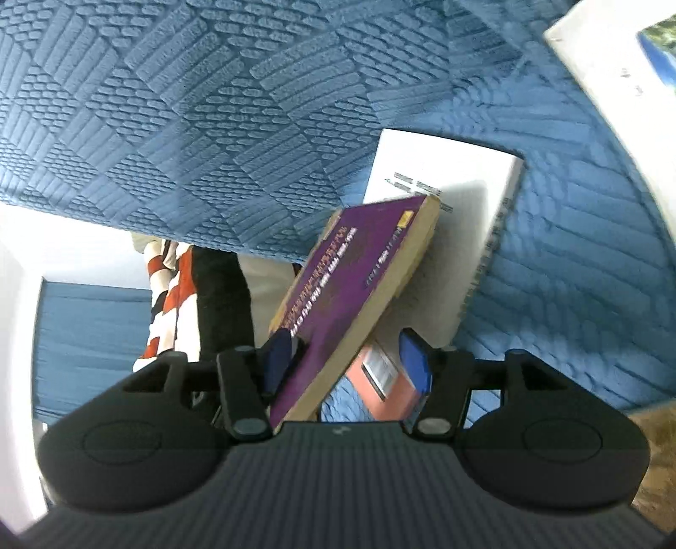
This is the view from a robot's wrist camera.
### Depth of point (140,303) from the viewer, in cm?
260.1

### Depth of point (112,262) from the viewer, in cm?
223.9

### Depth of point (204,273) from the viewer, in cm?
38.2

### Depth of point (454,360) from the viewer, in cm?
8.8

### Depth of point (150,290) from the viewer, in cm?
268.8

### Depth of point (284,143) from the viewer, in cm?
21.4

